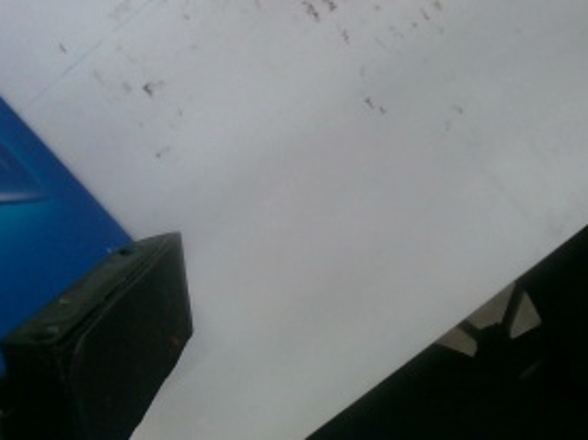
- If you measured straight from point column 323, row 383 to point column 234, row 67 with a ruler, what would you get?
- 22.0 cm
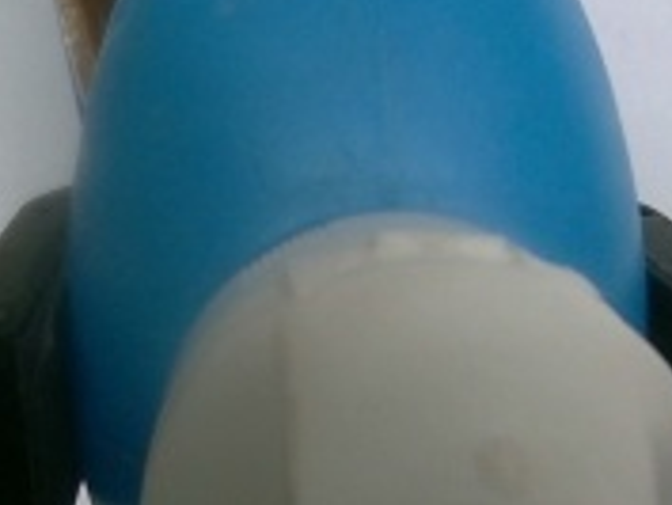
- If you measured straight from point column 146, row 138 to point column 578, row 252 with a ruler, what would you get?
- 4.3 cm
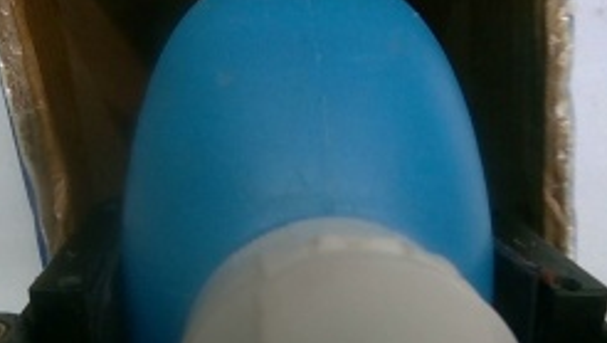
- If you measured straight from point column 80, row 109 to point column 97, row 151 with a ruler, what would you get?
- 1.6 cm
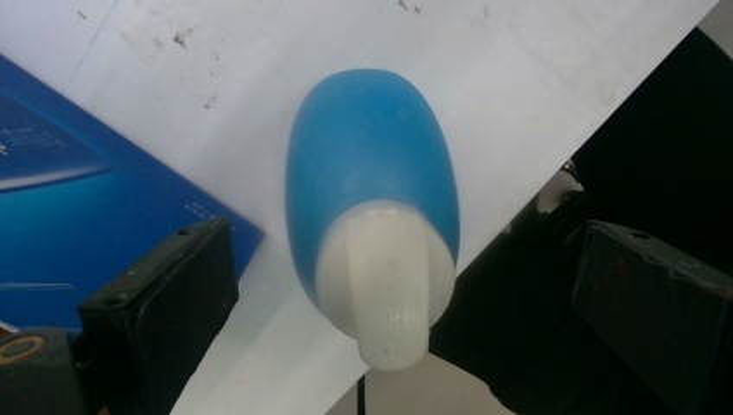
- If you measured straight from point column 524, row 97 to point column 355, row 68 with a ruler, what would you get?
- 11.7 cm
